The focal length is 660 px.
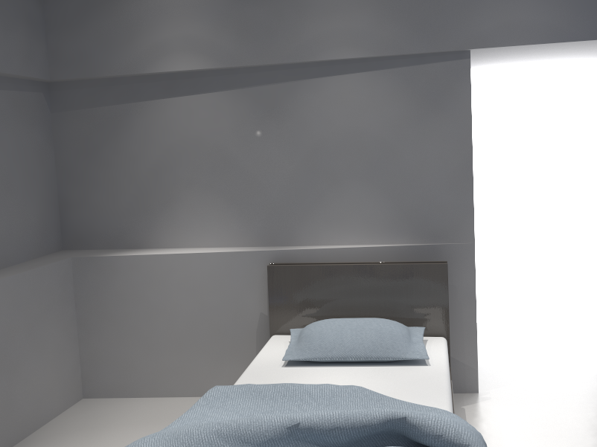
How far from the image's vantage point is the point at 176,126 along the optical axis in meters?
4.10

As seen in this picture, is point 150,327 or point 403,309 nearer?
point 403,309

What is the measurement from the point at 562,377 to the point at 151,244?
2709 millimetres

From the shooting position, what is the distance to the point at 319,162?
3.96 meters

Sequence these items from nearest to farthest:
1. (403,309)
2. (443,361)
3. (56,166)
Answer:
(443,361) → (403,309) → (56,166)

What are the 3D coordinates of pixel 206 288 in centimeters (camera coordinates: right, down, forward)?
(-56, 39, 400)

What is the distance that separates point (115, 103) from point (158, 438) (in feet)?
7.95

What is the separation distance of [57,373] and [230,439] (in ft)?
6.52

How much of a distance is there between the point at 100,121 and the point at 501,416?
297cm

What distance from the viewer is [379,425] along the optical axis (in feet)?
7.43

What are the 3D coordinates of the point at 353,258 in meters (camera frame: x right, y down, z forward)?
(0.33, 0.21, 3.91)

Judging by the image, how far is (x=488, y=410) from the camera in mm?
3693

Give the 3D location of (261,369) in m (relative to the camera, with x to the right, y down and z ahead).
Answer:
(-0.18, 0.72, 3.28)

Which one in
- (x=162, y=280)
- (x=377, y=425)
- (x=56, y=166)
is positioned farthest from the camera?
(x=56, y=166)

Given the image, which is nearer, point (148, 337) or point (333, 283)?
point (333, 283)

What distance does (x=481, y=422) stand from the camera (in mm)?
3547

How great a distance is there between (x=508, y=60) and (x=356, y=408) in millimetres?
2743

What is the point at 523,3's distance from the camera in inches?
142

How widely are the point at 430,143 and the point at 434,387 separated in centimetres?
149

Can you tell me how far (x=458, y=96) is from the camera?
148 inches

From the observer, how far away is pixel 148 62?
398 centimetres

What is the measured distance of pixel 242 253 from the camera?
3.96 m

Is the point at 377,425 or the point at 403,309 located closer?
the point at 377,425
